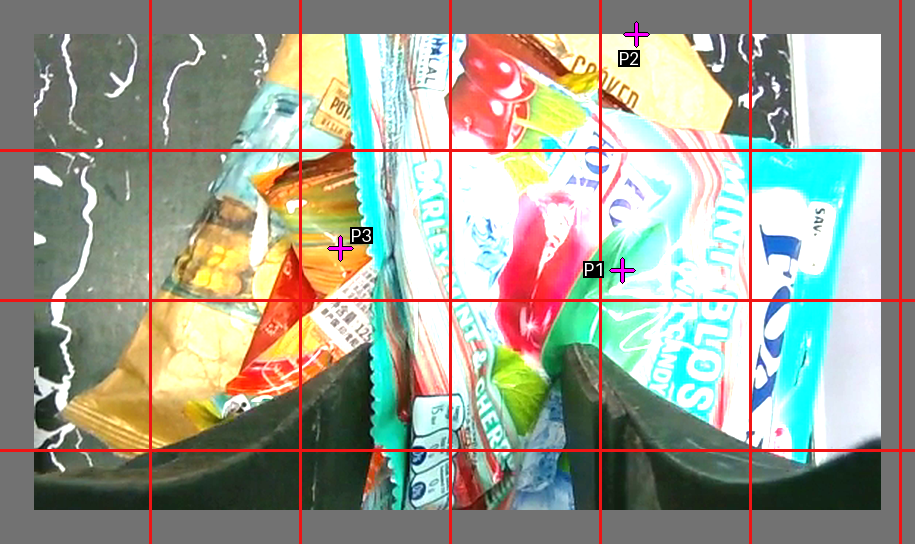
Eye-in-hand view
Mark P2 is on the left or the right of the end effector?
Right.
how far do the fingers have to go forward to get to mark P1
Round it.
0.01 metres.
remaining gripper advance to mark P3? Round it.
0.05 metres.
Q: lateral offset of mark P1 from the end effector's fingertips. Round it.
0.04 metres right.
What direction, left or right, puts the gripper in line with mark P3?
Left.
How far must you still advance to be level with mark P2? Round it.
0.19 metres.
